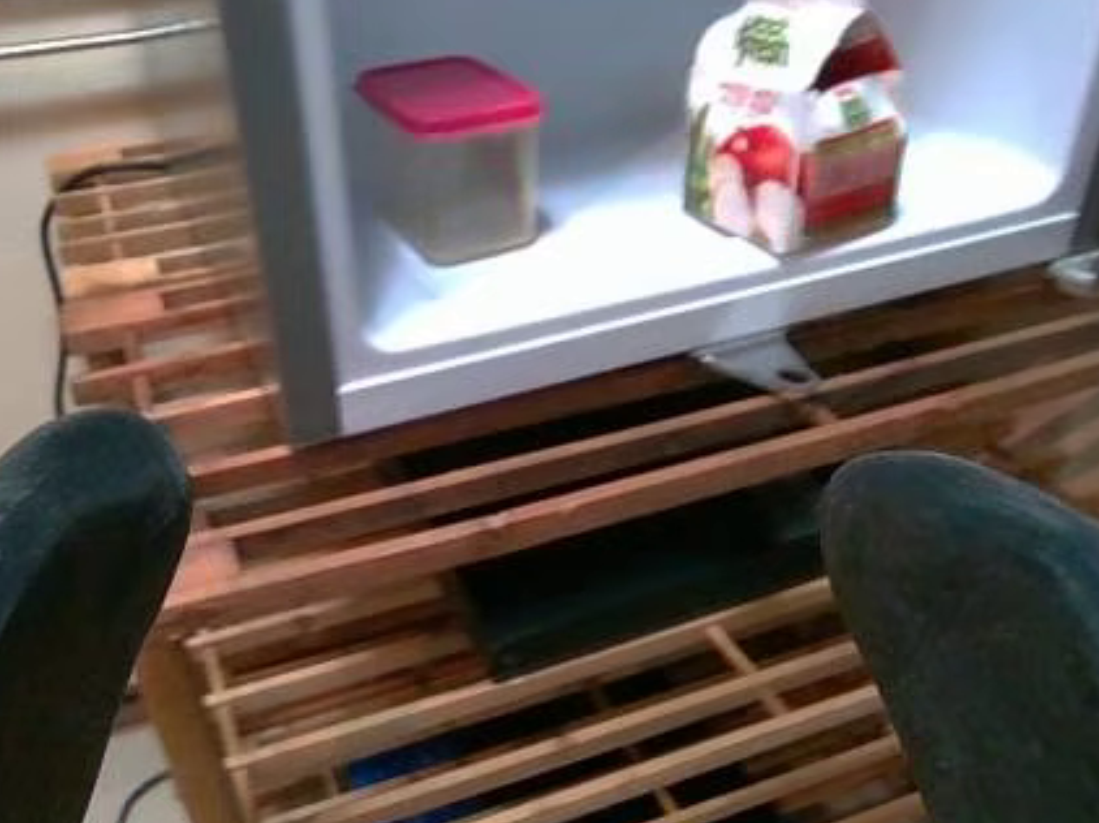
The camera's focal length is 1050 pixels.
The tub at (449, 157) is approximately 0.07 metres in width.
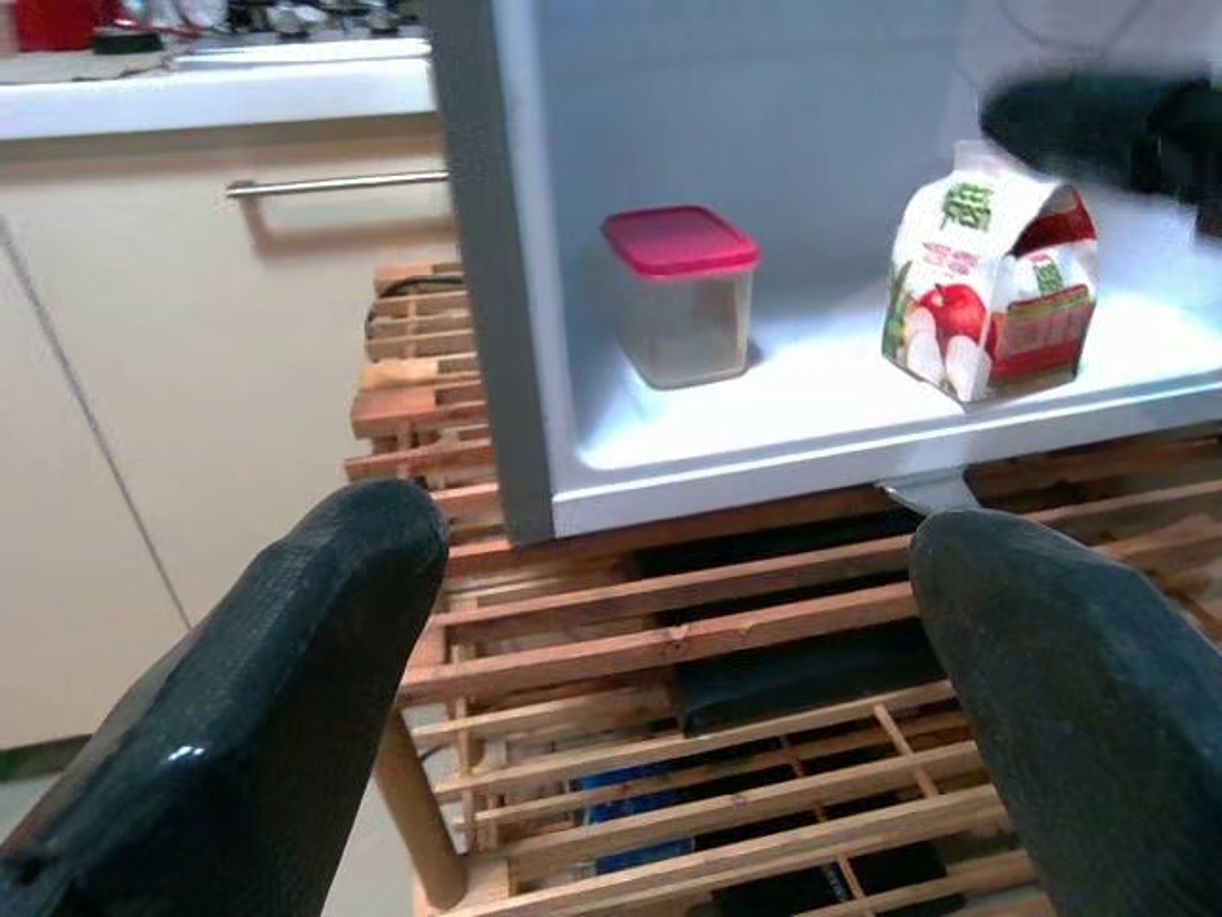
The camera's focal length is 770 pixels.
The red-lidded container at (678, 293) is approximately 0.07 metres in width.
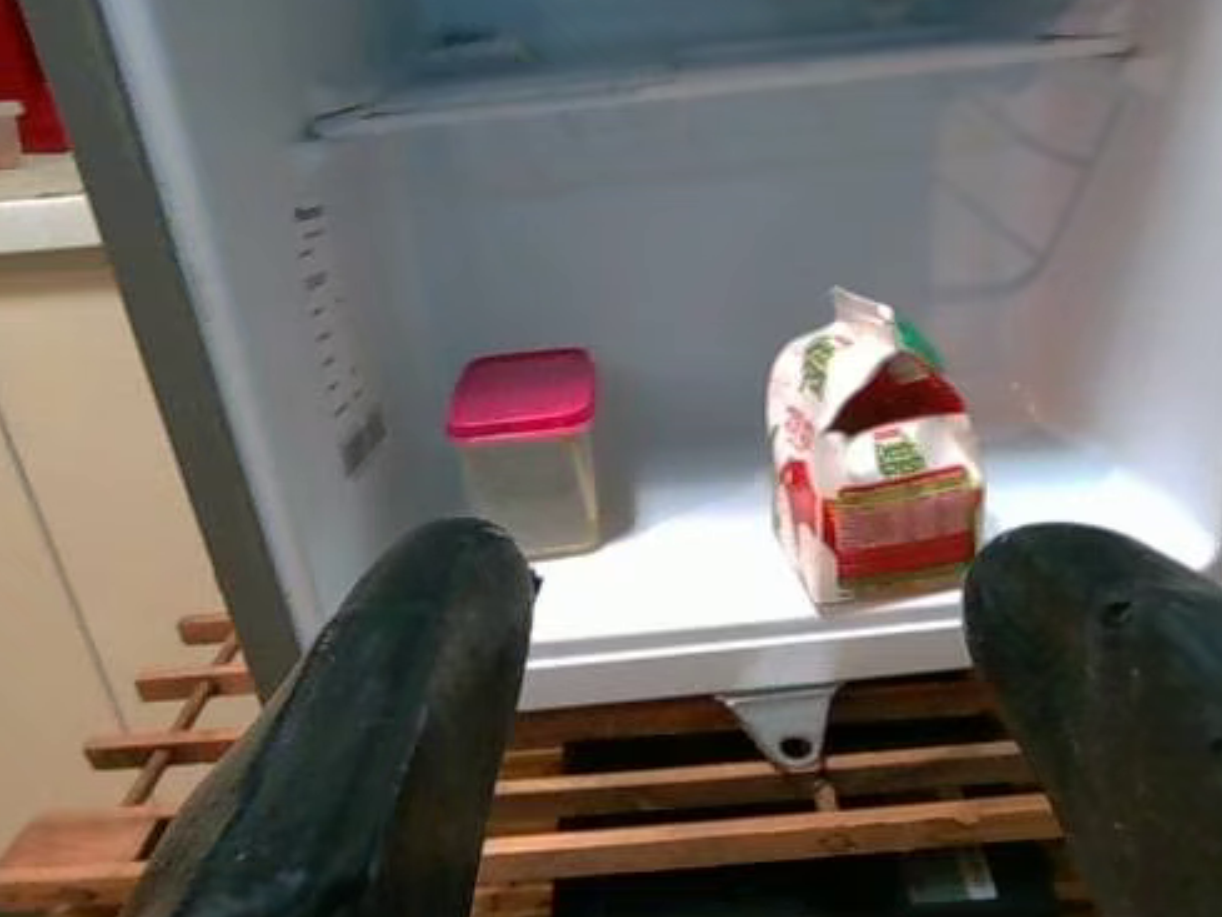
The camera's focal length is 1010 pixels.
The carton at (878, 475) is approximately 0.08 metres in width.
